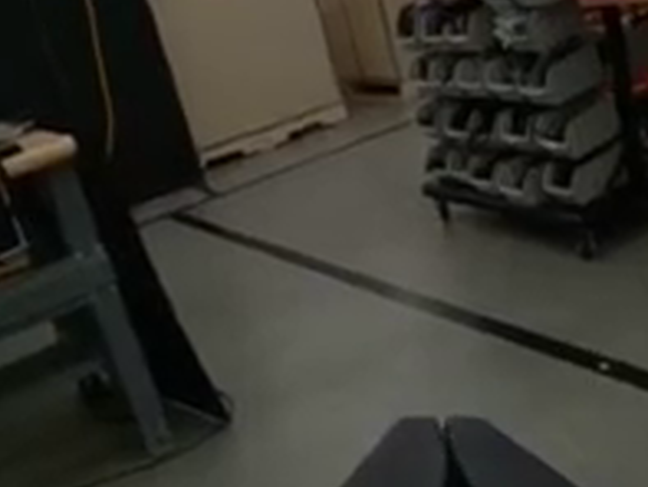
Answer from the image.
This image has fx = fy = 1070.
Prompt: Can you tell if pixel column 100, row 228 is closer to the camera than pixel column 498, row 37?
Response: yes

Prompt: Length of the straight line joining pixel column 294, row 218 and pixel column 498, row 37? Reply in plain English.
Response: It's about 125 cm.

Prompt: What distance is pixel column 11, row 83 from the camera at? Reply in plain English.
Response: It's 408 cm away.

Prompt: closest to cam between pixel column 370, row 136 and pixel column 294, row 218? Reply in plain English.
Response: It looks like pixel column 294, row 218 is nearer.

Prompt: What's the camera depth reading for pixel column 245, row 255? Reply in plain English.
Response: Estimated at 379 cm.

